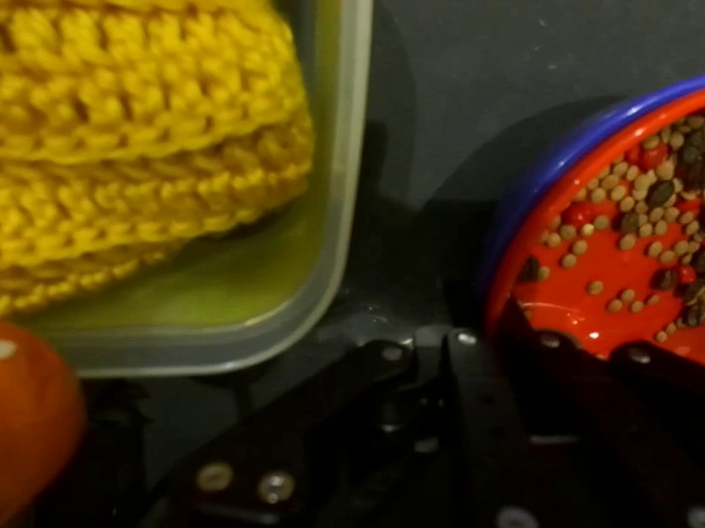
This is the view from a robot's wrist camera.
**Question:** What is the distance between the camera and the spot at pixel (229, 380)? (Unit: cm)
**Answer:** around 21.4 cm

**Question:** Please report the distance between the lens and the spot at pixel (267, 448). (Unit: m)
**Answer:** around 0.092 m

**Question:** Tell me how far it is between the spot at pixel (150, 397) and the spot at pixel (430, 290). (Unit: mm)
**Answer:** around 116 mm

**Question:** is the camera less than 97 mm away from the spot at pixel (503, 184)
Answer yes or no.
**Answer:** no

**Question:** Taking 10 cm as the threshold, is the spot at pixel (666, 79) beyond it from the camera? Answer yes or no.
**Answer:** yes

